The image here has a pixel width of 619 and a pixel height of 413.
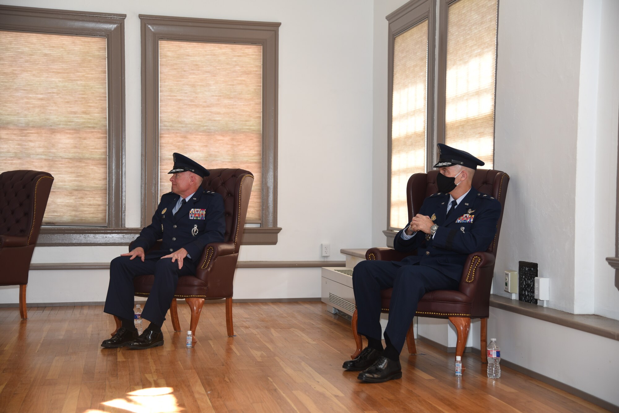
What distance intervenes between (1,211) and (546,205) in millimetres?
4160

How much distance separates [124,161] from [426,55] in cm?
287

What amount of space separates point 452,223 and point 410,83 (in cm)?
210

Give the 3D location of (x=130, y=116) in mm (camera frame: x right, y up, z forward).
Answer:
(-1668, 835, 5637)

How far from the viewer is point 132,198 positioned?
5652 millimetres

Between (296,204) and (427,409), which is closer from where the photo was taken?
(427,409)

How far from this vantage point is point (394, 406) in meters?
2.69

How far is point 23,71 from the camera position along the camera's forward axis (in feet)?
17.9

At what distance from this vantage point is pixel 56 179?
552 cm

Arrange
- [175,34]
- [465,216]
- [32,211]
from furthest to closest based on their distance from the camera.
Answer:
[175,34] → [32,211] → [465,216]

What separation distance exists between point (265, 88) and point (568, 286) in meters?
3.62

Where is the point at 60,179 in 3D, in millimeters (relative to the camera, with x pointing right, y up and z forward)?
(-2274, 243, 5527)

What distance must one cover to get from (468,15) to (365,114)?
2.00 meters

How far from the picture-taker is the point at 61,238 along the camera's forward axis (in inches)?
216

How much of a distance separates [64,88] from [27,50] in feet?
1.51

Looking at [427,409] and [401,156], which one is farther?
[401,156]

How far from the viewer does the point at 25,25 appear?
5.44 metres

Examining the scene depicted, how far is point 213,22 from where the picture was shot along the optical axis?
576 centimetres

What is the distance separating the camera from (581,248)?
3.07 metres

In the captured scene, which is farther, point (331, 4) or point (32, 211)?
point (331, 4)

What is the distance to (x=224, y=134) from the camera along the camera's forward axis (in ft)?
19.1

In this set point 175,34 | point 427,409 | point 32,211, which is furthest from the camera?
point 175,34

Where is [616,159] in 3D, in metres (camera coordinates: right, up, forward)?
(1.48, 0.23, 2.92)
